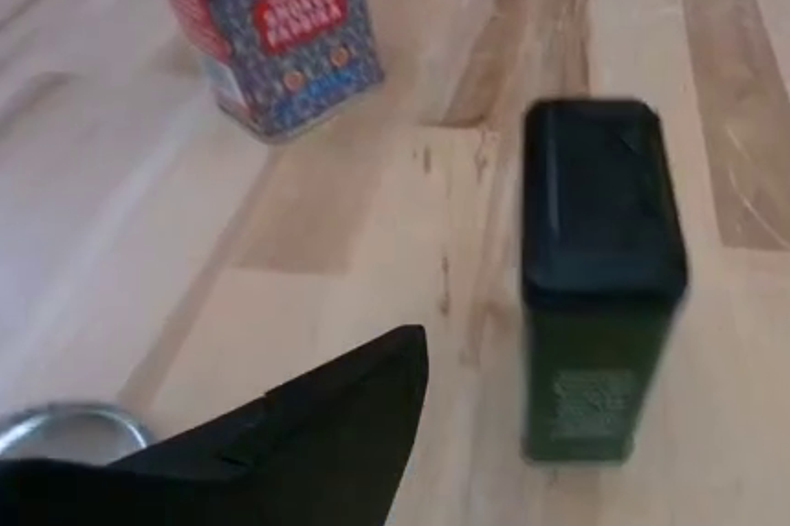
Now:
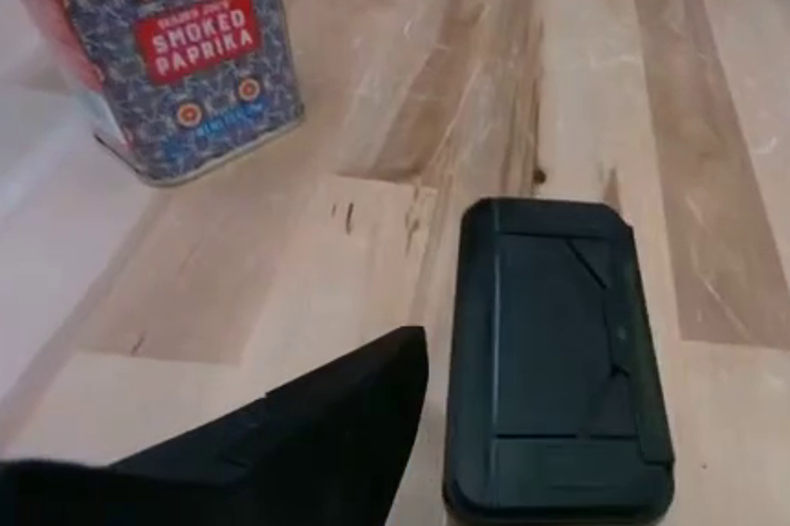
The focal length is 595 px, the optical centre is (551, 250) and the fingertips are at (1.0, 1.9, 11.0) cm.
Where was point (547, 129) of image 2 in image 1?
[596, 79]
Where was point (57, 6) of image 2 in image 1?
out of view
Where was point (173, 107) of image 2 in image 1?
[281, 73]
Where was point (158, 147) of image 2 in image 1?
[271, 108]
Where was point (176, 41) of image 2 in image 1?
[282, 16]
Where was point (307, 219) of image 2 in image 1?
[393, 161]
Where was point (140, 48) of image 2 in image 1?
[256, 24]
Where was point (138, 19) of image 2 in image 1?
out of view
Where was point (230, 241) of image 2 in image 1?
[332, 182]
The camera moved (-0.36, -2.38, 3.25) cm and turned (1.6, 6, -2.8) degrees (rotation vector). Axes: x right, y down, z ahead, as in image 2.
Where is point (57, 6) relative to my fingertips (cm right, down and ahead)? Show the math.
Same point in image 1: out of view, so can't triangulate
Estimated depth ≈ 16.3 cm
Right of the camera ≈ -13.7 cm
Down from the camera ≈ -6.8 cm
From the fingertips = (right, down, depth) - fingertips = (-13.7, -6.8, 16.3) - (1.0, 1.9, 11.0) = (-14.7, -8.7, 5.3) cm
Between the fingers? no
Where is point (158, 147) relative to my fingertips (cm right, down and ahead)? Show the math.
Same point in image 1: (271, 108)
Lens distortion: small
With the camera's turn undone = (271, 108) rotated by (-1.6, -6, 2.8) degrees = (200, 102)
Shift in y = 102 - 147 = -45 px
Pixels from centre = 102 - 250 = -148 px
Depth = (focal length × move down - pixels from centre × move ahead) / shift = (595 × (-2.38) - (-148) × 3.25) / (-45) = (-1416.1 - (-481)) / (-45) = -935.1 / (-45) = 20.8 cm
Right of the camera ≈ -13.9 cm
Down from the camera ≈ -3.7 cm
From the fingertips = (right, down, depth) - fingertips = (-13.9, -3.7, 20.8) - (1.0, 1.9, 11.0) = (-14.9, -5.6, 9.8) cm
Between the fingers? no
